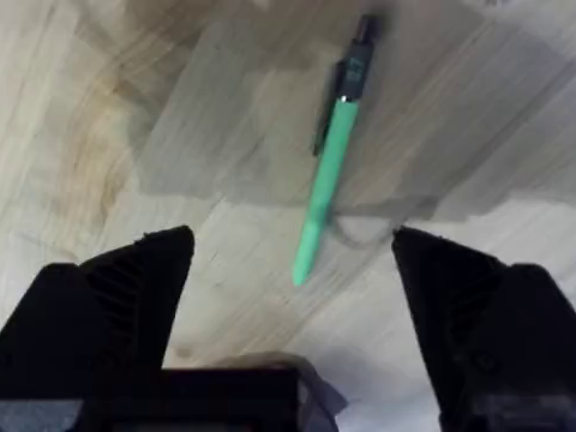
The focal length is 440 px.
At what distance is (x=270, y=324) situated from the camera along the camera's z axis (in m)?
0.282

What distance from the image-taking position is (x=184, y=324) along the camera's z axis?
0.951 feet

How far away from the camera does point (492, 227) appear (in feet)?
0.736

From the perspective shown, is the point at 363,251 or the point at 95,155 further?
the point at 363,251

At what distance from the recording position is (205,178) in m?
0.221

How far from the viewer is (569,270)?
9.32 inches

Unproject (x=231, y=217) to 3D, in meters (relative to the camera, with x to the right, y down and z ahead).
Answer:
(-0.030, 0.001, 0.235)

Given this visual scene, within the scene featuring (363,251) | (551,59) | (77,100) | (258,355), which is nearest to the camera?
(551,59)

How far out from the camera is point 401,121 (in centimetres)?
19.5

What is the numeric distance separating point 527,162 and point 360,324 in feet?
0.443

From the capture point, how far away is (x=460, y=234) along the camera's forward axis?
0.229 meters

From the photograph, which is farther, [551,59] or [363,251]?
[363,251]

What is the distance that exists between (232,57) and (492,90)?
111 millimetres

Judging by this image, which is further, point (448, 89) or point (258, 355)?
point (258, 355)

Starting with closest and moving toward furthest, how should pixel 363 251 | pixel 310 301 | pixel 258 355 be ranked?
pixel 363 251, pixel 310 301, pixel 258 355

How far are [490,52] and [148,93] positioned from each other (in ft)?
0.480

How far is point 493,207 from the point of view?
21.7cm

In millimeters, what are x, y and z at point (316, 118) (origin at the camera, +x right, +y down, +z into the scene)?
(13, -44, 198)

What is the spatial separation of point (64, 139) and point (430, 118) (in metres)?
0.174

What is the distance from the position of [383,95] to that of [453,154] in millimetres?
44

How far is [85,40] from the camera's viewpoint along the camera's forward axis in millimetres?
186

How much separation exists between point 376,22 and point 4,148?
18.9 centimetres

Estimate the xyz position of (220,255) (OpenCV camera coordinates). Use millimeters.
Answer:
(-39, 22, 251)
